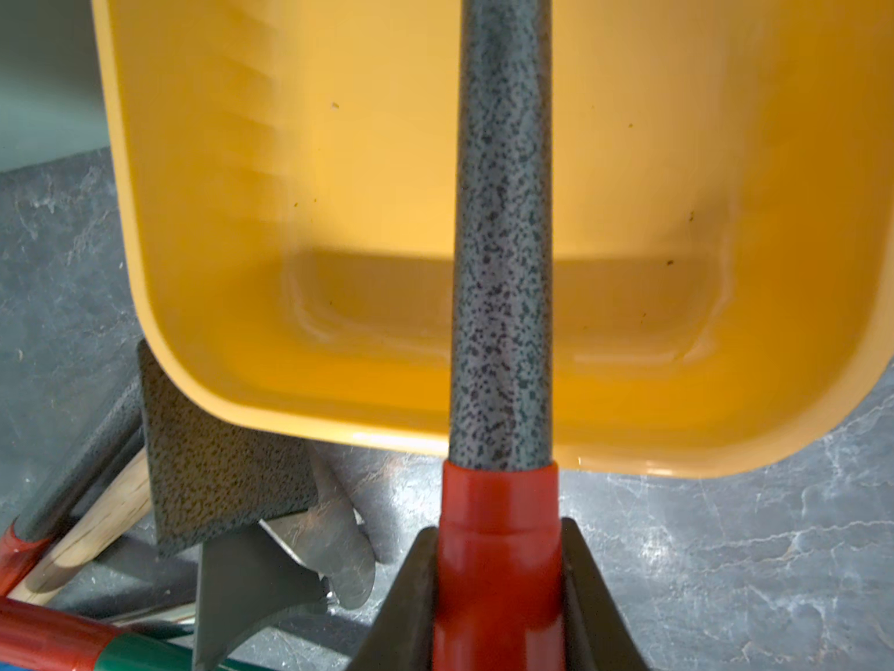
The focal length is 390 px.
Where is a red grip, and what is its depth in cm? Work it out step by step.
Pixel: (499, 570)
Opposite edges: (437, 579), (561, 579)
Apparent size = 561 − 437 = 124 px
Real size ≈ 2.2 cm
Depth = focal length × real size / apparent size = 390 × 2.2 / 124 = 6.9 cm
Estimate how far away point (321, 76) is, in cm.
19.1
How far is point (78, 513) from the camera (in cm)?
27.6
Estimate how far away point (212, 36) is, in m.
0.163
